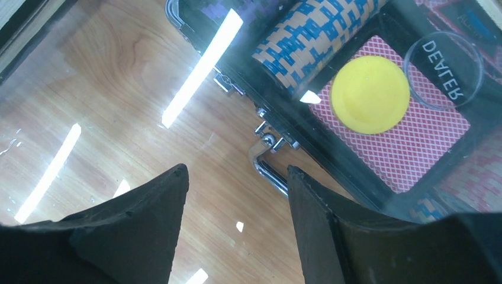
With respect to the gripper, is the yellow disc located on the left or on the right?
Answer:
right
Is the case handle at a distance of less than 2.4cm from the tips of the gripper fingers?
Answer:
No.
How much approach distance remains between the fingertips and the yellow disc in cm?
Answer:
4.2
